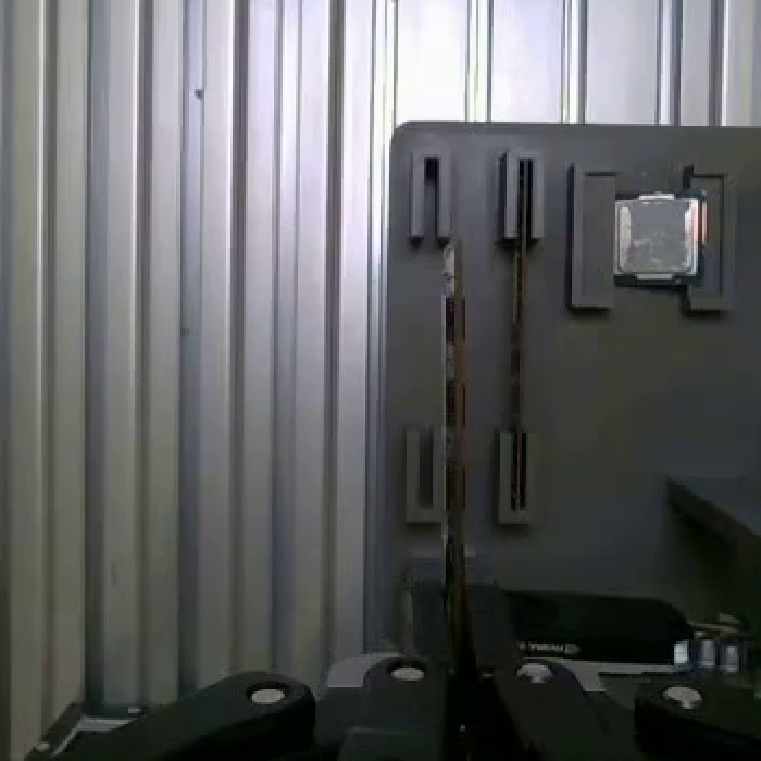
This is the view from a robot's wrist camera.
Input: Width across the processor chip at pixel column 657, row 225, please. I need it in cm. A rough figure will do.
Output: 3
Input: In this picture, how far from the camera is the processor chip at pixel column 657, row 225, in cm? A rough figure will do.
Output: 34
